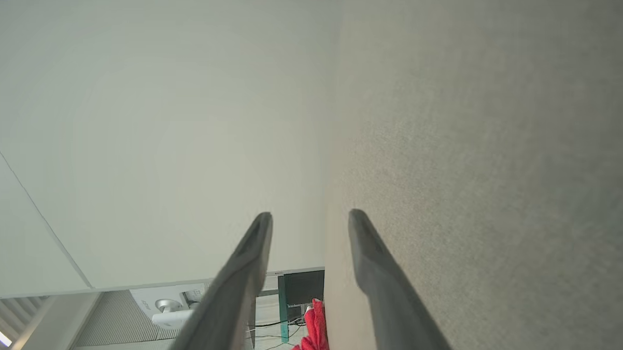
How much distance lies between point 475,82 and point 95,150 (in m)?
0.87

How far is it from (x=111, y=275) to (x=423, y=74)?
44.34 inches

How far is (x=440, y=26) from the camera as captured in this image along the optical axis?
0.15 metres

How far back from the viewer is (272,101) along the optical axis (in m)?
0.69

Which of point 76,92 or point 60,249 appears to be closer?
point 76,92

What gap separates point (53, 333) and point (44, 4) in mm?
1874

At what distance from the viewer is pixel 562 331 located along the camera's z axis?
95 millimetres

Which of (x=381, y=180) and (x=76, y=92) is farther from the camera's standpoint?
(x=76, y=92)

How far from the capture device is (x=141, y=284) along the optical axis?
0.90 metres

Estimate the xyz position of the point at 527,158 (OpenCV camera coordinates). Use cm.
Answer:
(8.8, -0.7, 10.3)

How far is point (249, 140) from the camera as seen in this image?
2.388ft

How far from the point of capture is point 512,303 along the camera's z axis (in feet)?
0.38

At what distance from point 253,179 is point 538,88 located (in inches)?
29.02

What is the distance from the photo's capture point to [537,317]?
105mm

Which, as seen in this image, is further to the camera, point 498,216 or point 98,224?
point 98,224

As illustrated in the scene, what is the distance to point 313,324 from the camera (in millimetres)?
590

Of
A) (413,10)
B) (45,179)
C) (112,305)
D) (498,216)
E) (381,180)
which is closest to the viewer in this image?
(498,216)

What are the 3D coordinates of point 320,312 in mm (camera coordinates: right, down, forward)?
(21, 326, 606)

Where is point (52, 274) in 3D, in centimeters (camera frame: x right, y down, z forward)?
(-89.2, 34.3, 82.8)

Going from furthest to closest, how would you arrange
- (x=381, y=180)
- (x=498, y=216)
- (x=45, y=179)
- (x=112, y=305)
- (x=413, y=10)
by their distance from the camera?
1. (x=112, y=305)
2. (x=45, y=179)
3. (x=381, y=180)
4. (x=413, y=10)
5. (x=498, y=216)

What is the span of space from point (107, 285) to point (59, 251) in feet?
0.63

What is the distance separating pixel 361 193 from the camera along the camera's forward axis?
0.29 m

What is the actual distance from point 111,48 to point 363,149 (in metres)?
0.67
